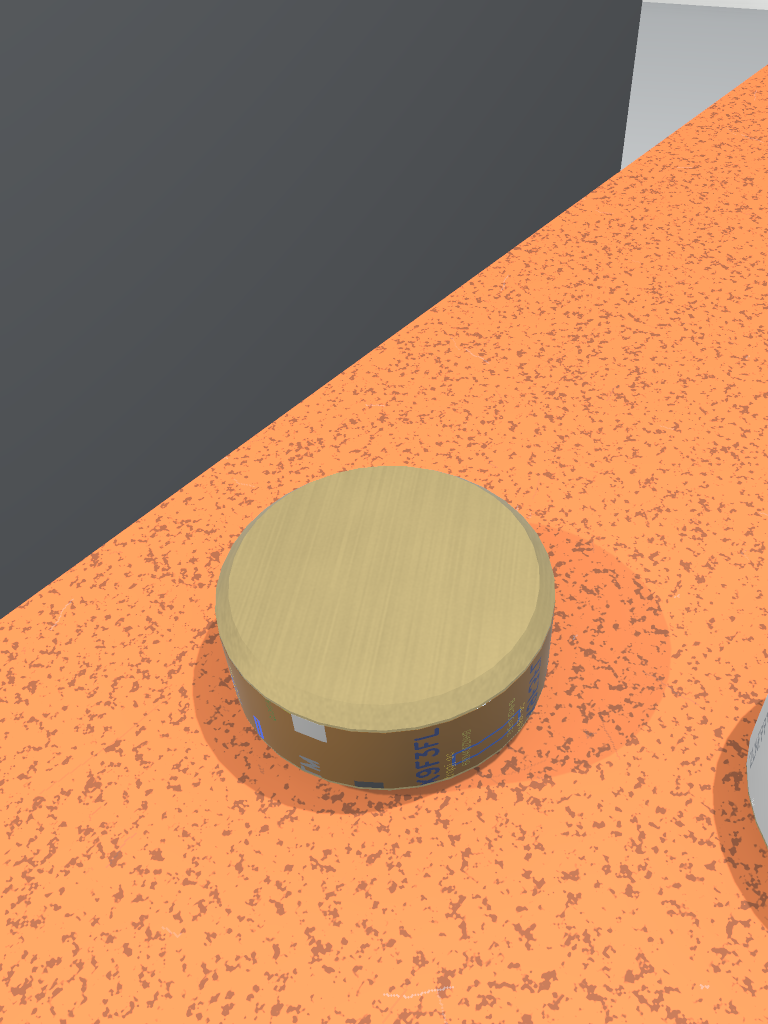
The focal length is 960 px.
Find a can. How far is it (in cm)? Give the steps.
Location: (387, 625)
Edges: (218, 628), (551, 628)
Size in the image = 551 - 218 = 333 px
Actual size: about 8.0 cm
Depth = focal length * actual size / size in the image = 960 * 8.0 / 333 = 23.1 cm
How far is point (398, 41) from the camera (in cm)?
67.5
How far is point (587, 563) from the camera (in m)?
0.28
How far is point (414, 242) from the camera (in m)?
0.80
